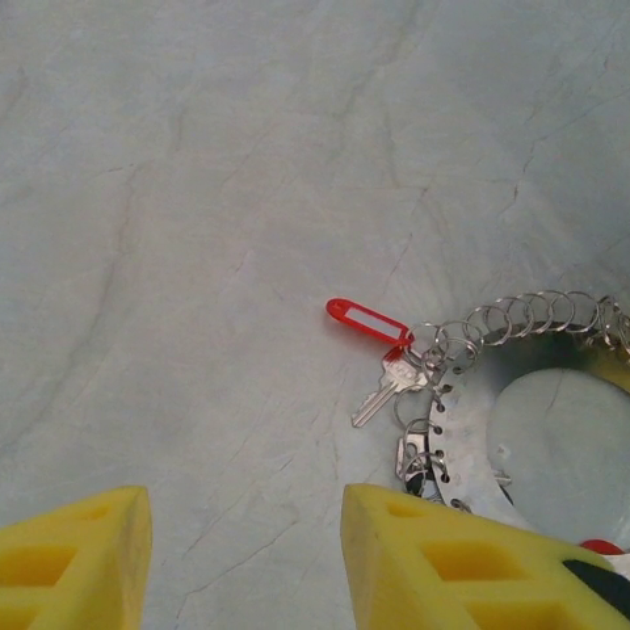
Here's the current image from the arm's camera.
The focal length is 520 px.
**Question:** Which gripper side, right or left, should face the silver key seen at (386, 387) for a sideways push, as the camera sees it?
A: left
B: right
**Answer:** B

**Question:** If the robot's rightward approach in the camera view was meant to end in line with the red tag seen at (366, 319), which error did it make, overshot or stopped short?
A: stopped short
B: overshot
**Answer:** A

